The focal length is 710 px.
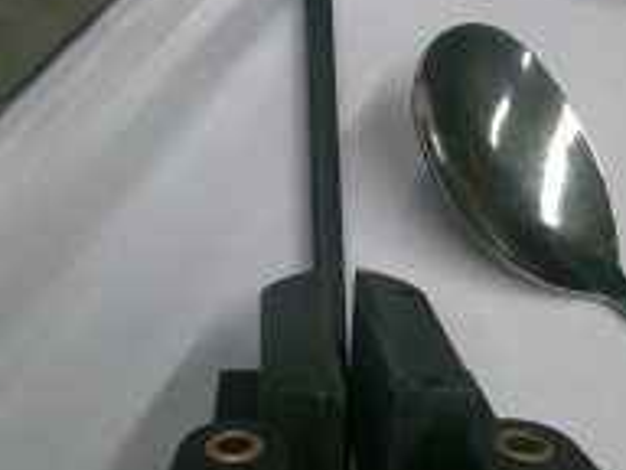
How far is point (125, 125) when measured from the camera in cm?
13.3

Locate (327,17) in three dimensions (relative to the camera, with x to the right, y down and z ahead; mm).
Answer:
(3, -45, 151)

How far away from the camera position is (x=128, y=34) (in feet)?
0.473

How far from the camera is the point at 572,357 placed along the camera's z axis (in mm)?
120

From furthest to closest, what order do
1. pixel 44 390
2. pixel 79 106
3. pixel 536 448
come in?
pixel 79 106, pixel 44 390, pixel 536 448

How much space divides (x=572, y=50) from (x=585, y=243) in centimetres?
5.3

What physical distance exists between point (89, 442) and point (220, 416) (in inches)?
1.27

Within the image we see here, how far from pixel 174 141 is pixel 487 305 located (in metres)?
0.064

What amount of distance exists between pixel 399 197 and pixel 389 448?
0.065 m

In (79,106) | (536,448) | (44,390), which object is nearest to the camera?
(536,448)

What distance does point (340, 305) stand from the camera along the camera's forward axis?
10.2 centimetres

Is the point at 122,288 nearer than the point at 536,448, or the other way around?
the point at 536,448

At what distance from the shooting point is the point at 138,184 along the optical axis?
0.127 meters

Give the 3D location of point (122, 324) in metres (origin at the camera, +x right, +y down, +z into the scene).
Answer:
(-0.031, 0.015, 0.113)

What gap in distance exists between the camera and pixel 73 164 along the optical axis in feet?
0.417

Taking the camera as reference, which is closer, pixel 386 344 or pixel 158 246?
pixel 386 344

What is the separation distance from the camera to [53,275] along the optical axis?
0.115 meters

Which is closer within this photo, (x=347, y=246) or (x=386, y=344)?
(x=386, y=344)

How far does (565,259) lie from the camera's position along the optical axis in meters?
0.124

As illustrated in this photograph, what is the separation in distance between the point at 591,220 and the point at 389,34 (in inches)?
2.29

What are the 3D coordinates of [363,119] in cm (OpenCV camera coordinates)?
(1.0, -2.2, 14.1)

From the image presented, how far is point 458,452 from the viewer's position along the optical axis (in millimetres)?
71

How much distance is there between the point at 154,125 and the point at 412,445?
0.084 meters
